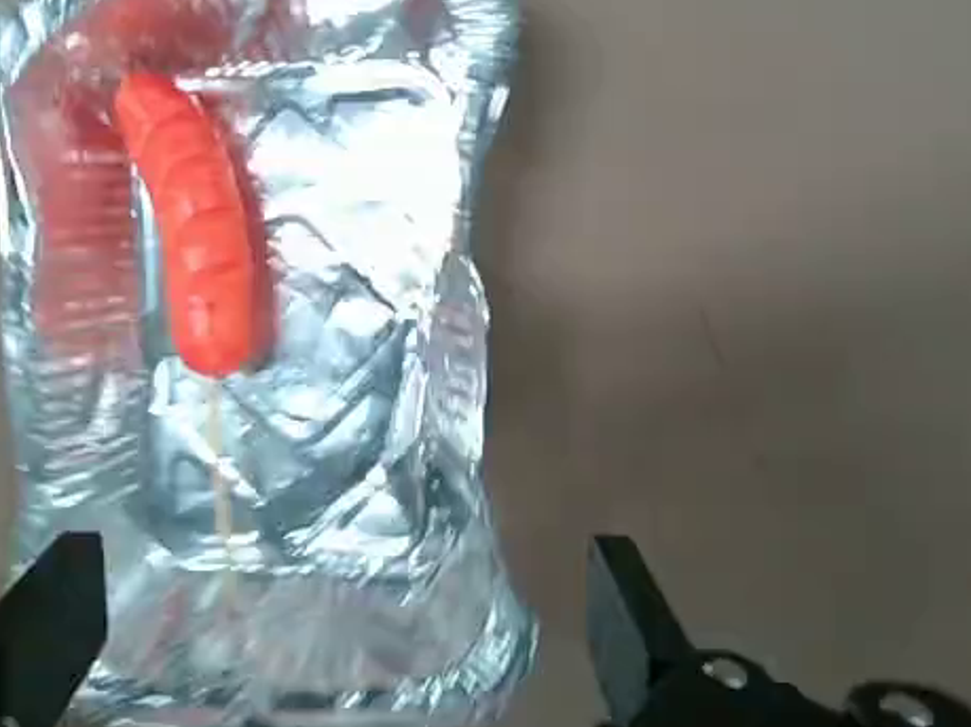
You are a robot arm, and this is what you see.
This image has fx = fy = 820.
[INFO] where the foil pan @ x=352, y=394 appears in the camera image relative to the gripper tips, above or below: above
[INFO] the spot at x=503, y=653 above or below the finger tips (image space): below
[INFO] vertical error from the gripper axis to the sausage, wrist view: 5 centimetres up
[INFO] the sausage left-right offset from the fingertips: 5 centimetres to the left
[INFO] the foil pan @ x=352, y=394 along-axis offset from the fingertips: 11 centimetres
